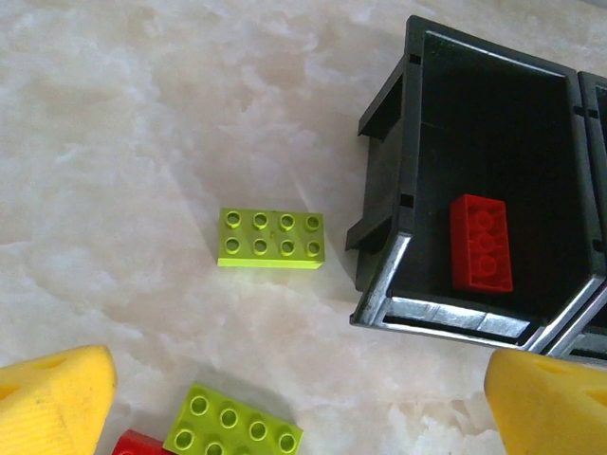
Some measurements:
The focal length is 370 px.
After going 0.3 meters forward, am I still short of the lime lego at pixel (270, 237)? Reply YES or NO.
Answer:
NO.
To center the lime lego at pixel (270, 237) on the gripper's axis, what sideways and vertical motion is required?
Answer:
Left by 0.018 meters and down by 0.030 meters.
